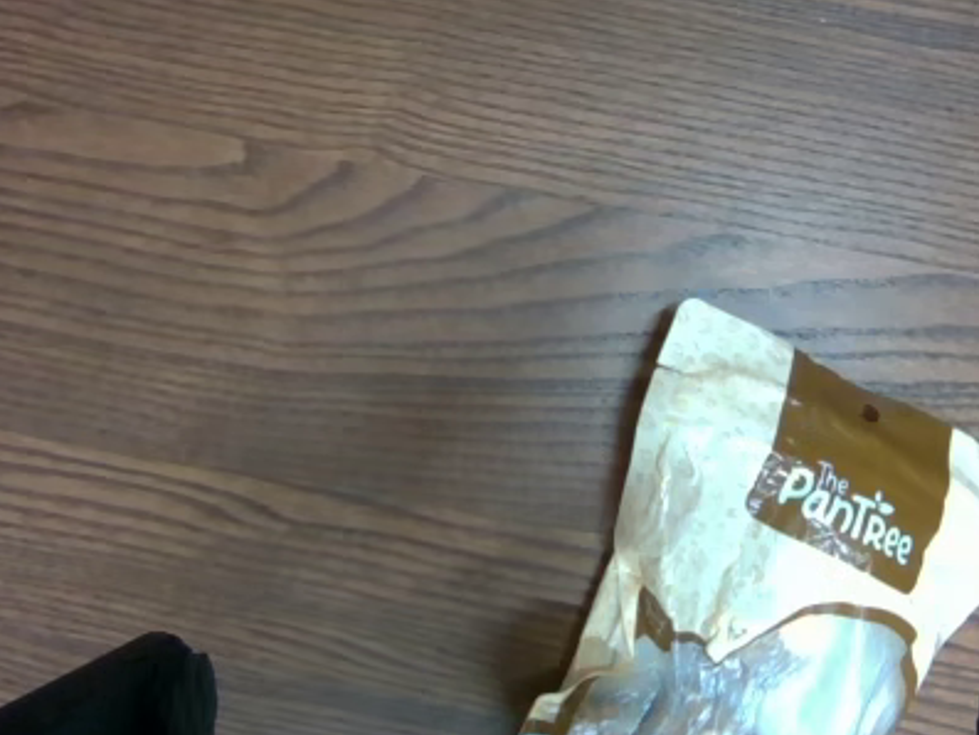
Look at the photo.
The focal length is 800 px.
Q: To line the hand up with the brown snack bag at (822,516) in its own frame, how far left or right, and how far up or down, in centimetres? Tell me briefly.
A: It's 7.8cm right and 7.6cm down in the gripper's frame.
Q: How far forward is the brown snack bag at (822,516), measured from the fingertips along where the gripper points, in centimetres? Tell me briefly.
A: I'd say 14.6cm.
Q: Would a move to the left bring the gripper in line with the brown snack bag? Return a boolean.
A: false
